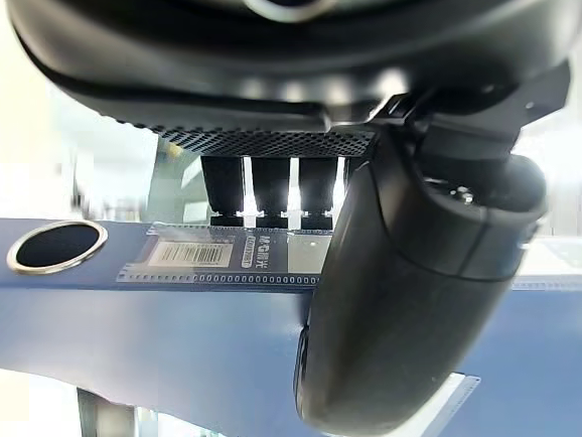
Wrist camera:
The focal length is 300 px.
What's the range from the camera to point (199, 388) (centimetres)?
13.2 centimetres
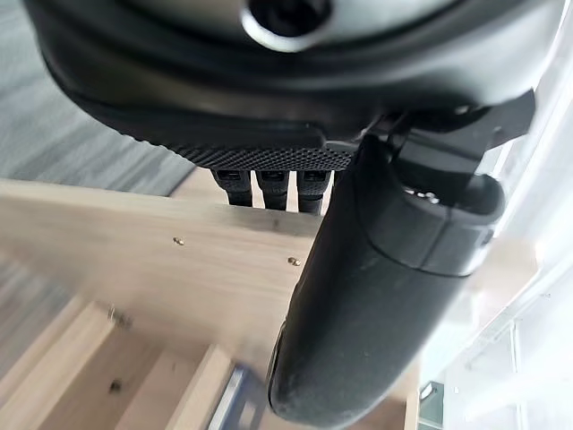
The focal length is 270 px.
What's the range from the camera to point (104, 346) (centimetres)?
67.5 centimetres
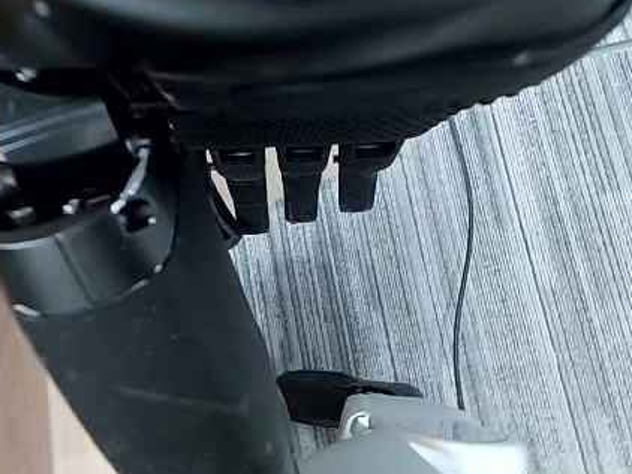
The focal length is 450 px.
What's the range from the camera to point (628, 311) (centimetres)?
57.5 centimetres
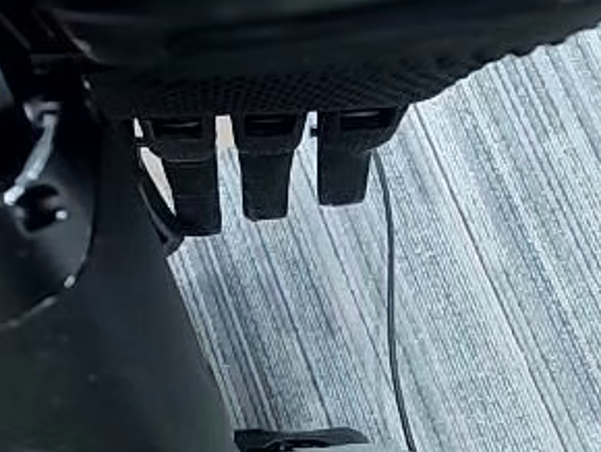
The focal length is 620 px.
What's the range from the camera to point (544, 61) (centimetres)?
65.3 centimetres
